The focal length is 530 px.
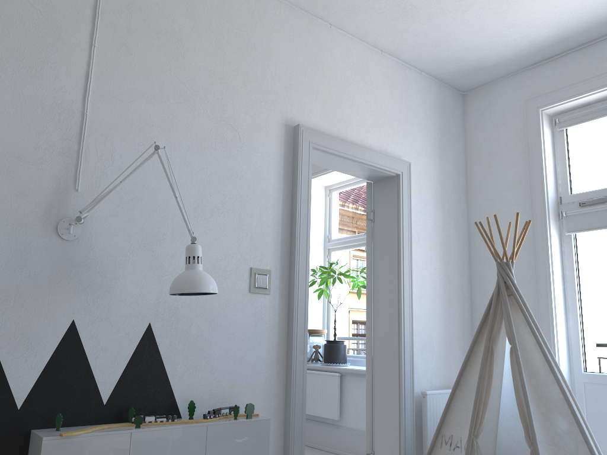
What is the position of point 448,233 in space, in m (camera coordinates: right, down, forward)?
(1.04, 0.01, 3.77)

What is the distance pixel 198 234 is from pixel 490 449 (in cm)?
215

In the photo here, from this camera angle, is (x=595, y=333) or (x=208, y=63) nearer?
(x=208, y=63)

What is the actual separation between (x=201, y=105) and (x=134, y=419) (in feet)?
4.87

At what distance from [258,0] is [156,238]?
59.4 inches

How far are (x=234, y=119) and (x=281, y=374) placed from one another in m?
1.34

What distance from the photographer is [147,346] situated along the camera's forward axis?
7.49 feet

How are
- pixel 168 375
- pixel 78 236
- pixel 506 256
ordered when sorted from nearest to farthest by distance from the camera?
1. pixel 78 236
2. pixel 168 375
3. pixel 506 256

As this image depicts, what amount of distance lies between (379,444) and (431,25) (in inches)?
103

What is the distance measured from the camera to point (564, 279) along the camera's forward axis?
345 centimetres

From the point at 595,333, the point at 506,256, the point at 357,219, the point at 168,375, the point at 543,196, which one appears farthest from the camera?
the point at 357,219

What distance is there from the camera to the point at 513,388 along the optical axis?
3.01 m

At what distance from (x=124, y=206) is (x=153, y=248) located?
0.22m

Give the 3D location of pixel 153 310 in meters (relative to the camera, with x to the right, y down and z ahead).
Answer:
(-0.66, 0.35, 2.32)

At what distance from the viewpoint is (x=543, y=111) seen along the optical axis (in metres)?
3.60

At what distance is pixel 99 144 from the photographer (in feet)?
7.47

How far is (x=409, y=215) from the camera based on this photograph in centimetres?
345

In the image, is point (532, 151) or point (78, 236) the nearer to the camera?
point (78, 236)

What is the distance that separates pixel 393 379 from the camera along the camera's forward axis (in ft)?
10.6

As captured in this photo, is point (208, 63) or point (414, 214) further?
point (414, 214)

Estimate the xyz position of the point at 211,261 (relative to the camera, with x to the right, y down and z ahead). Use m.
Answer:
(-0.44, 0.14, 2.54)

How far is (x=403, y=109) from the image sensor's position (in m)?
3.64

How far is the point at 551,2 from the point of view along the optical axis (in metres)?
3.03
